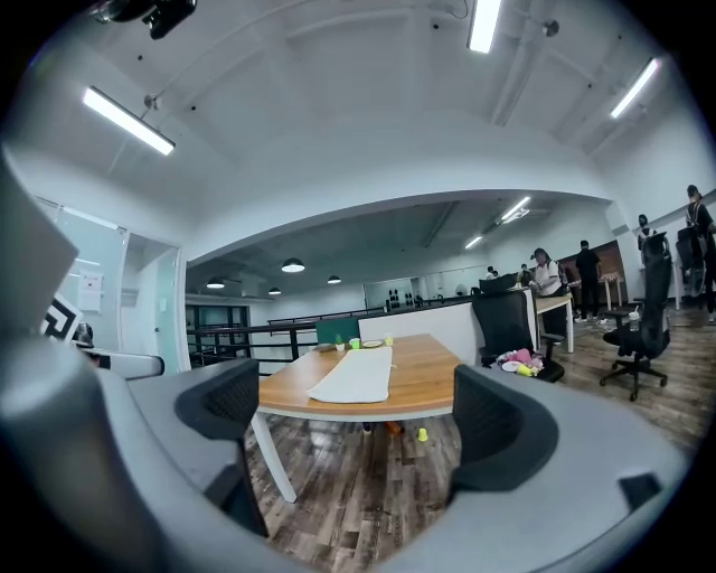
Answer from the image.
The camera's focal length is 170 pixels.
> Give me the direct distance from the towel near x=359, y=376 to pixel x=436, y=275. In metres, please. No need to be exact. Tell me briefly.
Looks like 5.5 m.
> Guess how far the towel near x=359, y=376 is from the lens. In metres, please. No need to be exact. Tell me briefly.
0.7 m or so.
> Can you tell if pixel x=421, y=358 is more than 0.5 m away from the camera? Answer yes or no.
yes
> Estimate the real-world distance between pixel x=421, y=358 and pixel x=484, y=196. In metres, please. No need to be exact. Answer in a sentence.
My estimate is 2.0 m.
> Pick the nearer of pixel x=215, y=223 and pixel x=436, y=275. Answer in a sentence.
It looks like pixel x=215, y=223 is nearer.
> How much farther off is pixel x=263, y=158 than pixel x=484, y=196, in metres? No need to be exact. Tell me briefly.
Around 0.4 m, I think.
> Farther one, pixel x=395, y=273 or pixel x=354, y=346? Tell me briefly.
pixel x=395, y=273
